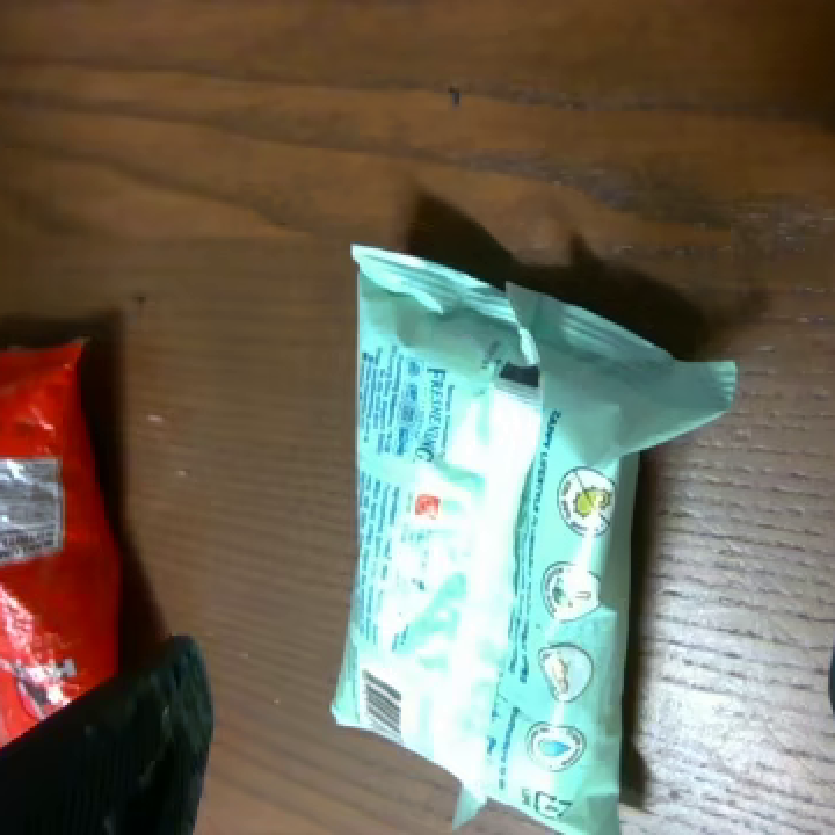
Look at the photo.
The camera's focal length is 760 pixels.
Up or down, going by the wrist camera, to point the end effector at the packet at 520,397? up
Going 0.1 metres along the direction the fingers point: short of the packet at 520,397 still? no
